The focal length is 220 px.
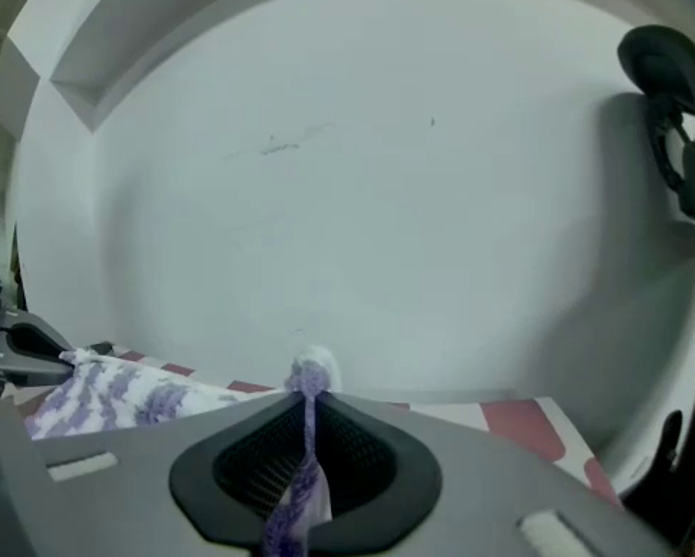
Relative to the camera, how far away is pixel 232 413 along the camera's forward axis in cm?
7.1

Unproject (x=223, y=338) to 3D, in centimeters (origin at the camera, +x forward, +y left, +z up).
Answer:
(28.5, 18.3, -9.2)

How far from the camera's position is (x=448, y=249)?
0.226 m

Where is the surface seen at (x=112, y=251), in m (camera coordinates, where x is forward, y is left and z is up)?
(0.315, 0.513, 0.067)

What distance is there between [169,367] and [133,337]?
23.5 centimetres

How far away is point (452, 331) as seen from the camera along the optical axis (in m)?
0.238

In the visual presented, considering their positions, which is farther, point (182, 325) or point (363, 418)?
point (182, 325)

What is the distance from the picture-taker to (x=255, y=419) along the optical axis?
2.71 inches

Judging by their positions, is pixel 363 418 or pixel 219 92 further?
pixel 219 92

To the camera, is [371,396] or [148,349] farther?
[148,349]

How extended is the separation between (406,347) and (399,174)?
0.627 ft

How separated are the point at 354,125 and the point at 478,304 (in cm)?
23.8

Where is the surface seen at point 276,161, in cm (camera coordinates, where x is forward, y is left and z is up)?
(23.6, 8.1, 14.2)

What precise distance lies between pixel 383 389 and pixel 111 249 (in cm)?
60.9

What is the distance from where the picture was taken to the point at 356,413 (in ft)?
0.265

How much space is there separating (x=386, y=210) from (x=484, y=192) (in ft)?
0.352

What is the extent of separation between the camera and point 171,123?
9.64 inches

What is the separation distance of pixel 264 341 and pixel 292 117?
0.293 m

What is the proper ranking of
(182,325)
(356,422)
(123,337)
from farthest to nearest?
1. (123,337)
2. (182,325)
3. (356,422)

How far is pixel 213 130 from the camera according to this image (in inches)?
9.42

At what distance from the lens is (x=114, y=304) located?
34.2 cm

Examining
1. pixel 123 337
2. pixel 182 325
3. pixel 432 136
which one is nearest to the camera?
pixel 432 136

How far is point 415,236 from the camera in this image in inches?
9.00
